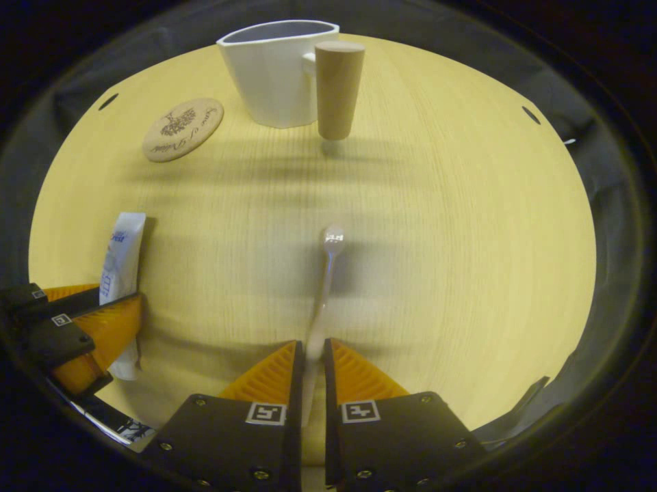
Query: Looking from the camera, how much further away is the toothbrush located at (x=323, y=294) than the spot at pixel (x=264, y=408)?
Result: 3.3 in
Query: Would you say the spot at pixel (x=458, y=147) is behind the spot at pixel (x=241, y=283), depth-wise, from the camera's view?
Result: yes
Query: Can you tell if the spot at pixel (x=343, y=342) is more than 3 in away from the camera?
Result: yes
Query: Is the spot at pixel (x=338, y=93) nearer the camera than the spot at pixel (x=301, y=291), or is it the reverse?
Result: the spot at pixel (x=338, y=93)
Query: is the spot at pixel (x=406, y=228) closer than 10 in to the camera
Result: yes
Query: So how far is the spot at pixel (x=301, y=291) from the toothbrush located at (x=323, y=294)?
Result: 0.6 in
